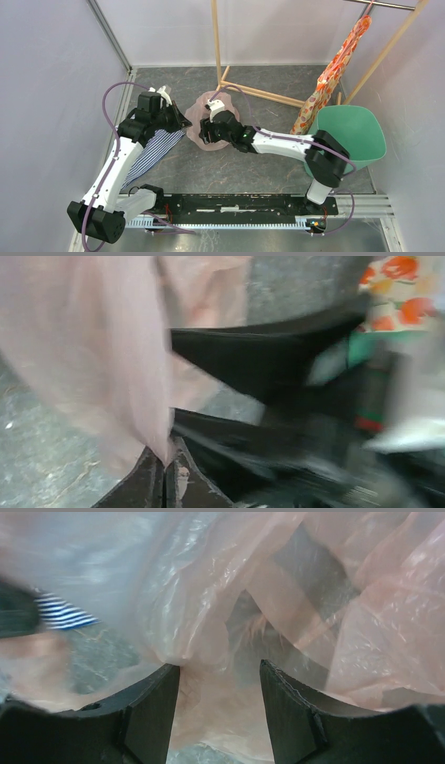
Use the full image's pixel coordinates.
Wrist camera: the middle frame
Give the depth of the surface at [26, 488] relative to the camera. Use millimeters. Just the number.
319
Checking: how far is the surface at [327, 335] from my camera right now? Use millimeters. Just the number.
213
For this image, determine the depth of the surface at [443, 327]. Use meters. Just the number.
0.148
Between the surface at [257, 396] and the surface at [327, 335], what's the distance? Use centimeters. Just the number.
6.4
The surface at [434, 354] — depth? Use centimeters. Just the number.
15.6
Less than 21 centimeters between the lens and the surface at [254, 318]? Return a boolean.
False
